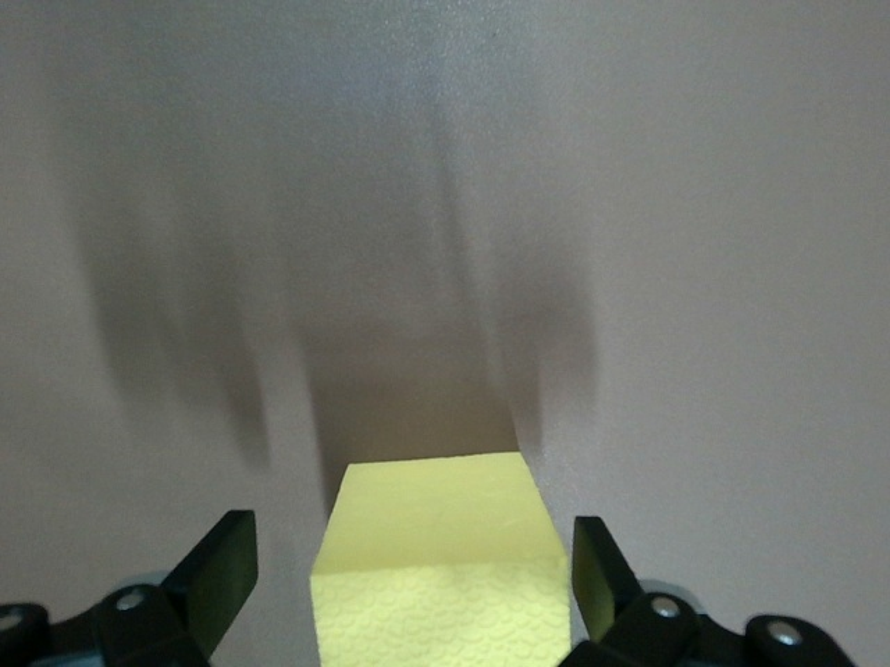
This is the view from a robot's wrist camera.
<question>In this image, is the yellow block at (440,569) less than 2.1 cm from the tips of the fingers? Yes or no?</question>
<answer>No.</answer>
